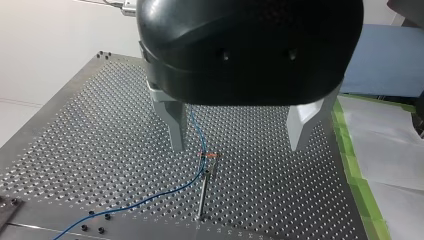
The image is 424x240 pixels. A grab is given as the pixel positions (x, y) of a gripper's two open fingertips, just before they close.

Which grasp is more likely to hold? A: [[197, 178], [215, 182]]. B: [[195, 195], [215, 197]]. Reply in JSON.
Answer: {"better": "A", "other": "misses"}

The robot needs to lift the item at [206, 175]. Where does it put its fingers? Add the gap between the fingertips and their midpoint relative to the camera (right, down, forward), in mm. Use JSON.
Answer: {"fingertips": [[197, 183], [214, 186]], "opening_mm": 31, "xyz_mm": [-18, 101, 551]}

